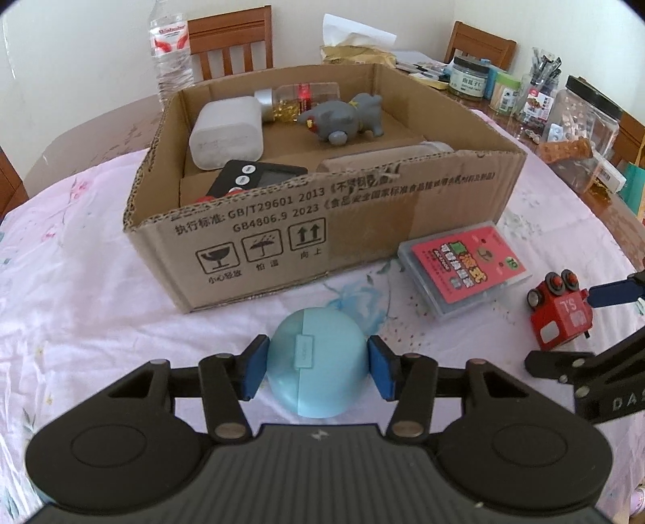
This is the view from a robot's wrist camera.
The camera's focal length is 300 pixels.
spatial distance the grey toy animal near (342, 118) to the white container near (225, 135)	10 cm
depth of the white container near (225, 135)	22 cm
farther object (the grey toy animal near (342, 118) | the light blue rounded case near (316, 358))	the grey toy animal
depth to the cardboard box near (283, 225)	14 cm
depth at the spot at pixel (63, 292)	18 cm
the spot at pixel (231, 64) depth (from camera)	93 cm
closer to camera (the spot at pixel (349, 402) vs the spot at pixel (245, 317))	the spot at pixel (349, 402)
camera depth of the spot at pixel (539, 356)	14 cm
